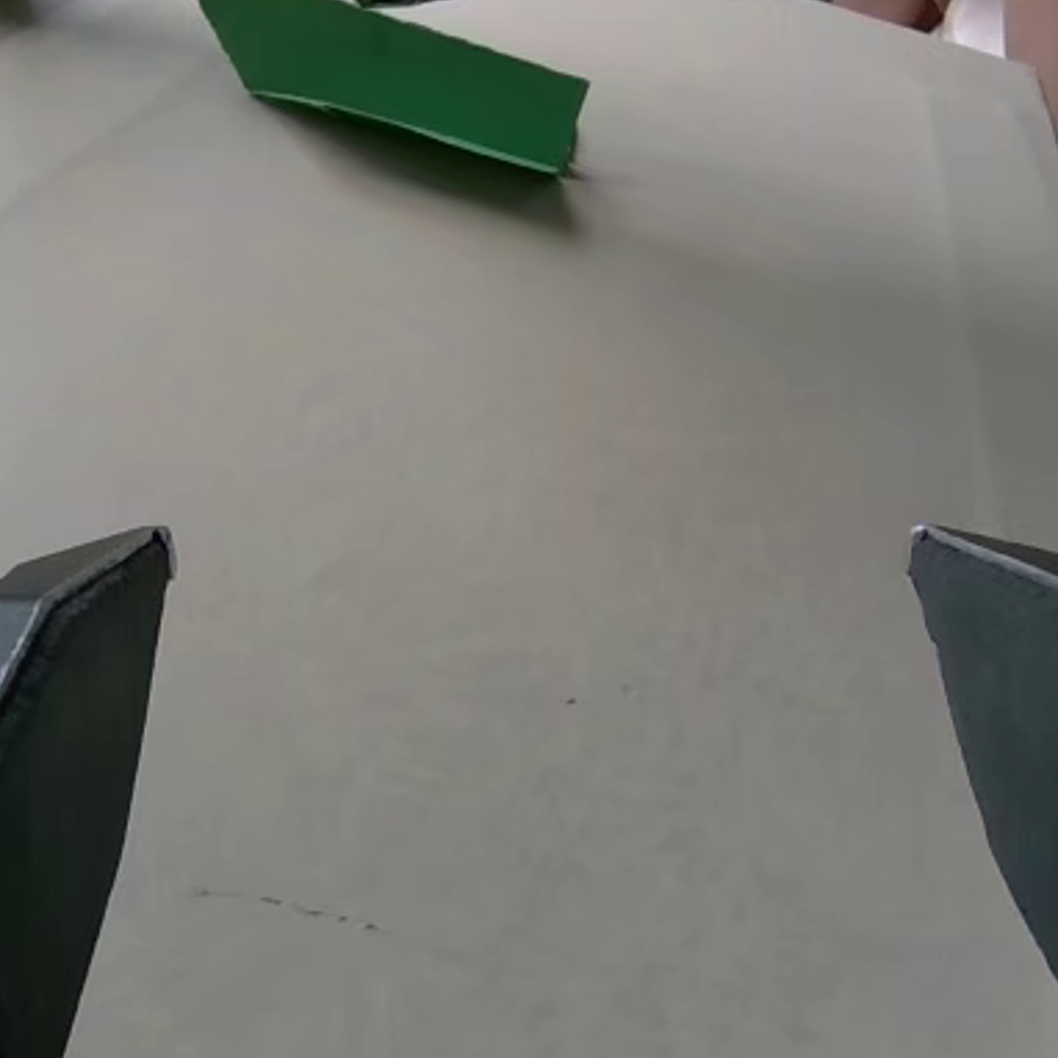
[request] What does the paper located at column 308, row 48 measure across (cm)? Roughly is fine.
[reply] 3
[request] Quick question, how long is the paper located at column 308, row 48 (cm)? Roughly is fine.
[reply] 13
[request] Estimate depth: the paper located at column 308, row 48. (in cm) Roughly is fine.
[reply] 35
